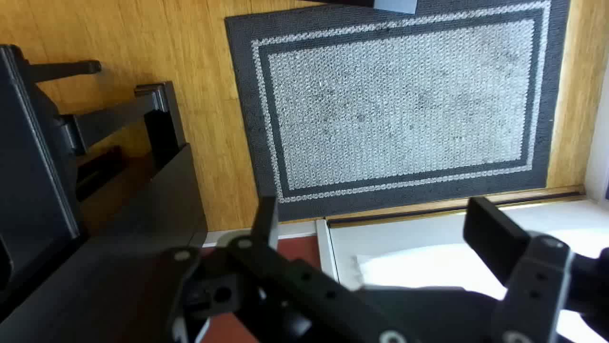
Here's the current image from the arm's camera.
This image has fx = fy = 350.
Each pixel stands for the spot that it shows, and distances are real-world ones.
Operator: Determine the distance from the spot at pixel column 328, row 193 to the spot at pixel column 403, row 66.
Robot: About 0.58 m.
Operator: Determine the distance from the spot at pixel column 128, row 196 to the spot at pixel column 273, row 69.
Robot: About 0.69 m.
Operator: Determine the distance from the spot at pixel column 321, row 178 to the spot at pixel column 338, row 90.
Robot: About 0.37 m.
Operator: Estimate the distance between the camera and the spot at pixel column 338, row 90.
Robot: About 1.32 m.
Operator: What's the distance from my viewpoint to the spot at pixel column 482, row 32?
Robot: About 1.27 m.
